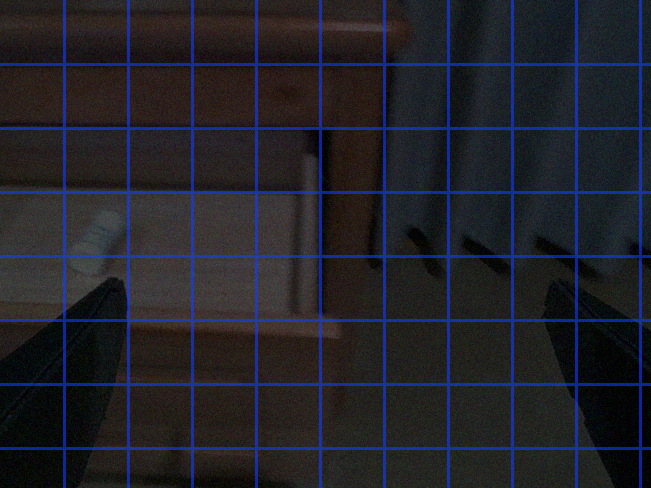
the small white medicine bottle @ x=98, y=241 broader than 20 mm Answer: yes
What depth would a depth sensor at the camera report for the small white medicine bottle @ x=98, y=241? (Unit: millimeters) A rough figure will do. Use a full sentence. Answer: The scene depth at the small white medicine bottle @ x=98, y=241 is 445 mm.
